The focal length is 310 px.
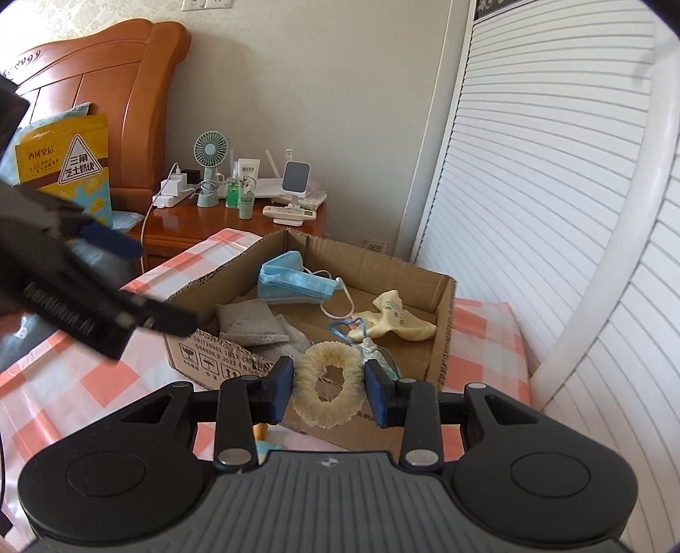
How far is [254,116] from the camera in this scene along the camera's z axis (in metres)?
0.867

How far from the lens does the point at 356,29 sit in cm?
71.4

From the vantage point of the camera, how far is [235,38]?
71.5cm

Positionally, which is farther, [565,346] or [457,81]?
[457,81]

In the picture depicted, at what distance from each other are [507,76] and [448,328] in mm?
612

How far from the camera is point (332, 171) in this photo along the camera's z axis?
0.976 m

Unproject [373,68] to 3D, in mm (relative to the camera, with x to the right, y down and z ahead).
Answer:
(134, -679, 788)

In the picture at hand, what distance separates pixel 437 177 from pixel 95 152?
3.191 feet

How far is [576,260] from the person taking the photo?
0.342 metres

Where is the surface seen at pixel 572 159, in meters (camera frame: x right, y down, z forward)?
(0.367, -0.199, 0.343)

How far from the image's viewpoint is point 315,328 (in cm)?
36.5

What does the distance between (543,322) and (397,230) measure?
73.7cm

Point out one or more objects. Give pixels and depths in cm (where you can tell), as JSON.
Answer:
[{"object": "wooden headboard", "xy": [106, 77], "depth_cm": 63.0}, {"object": "small green fan", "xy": [211, 153], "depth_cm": 76.3}, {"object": "wooden bedside table", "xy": [187, 230], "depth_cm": 69.0}, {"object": "yellow snack bag", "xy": [64, 162]}, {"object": "cream fluffy scrunchie", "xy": [330, 385]}]

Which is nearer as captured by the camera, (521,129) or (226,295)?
(226,295)

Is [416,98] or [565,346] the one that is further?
[416,98]

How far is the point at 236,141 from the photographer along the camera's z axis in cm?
90.9

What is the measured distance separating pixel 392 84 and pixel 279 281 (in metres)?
0.815

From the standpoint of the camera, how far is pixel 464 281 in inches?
27.58
